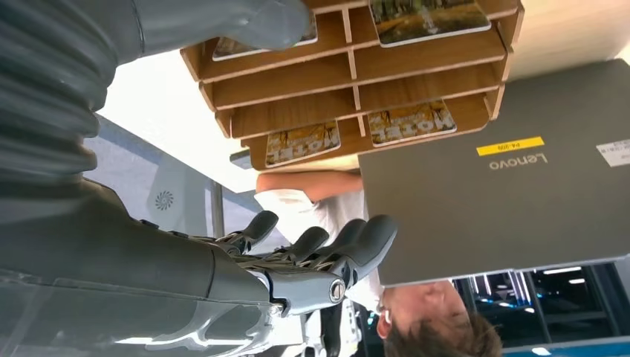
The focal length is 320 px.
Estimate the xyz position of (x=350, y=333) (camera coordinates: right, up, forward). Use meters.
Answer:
(0.224, -0.928, 1.956)

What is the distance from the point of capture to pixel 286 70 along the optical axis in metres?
0.219

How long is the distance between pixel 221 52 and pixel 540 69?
430mm

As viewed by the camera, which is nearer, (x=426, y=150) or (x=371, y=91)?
(x=371, y=91)

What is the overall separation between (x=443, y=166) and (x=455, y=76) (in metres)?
0.174

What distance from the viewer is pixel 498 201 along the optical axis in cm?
34.4

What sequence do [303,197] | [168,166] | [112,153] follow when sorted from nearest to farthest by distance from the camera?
[303,197] < [168,166] < [112,153]

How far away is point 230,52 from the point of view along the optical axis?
0.159m

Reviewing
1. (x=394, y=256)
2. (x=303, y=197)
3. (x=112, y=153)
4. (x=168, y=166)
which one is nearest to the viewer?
(x=394, y=256)

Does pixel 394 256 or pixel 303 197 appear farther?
pixel 303 197

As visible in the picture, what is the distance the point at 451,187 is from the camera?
1.196 ft

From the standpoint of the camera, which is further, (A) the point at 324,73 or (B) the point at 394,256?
(B) the point at 394,256

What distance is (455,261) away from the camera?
12.71 inches

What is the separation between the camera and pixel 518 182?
34.9 centimetres

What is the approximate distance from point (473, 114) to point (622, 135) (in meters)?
0.245

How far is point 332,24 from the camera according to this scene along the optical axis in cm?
20.2

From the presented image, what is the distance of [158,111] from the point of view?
0.399 metres

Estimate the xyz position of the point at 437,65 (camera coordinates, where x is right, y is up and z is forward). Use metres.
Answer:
(0.080, 0.075, 0.205)

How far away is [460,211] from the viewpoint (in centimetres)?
34.8

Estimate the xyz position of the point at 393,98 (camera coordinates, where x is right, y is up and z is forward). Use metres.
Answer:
(0.057, 0.060, 0.228)

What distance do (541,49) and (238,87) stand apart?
374 mm

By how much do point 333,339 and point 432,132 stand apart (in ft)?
6.219

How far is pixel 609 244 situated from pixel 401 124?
254mm
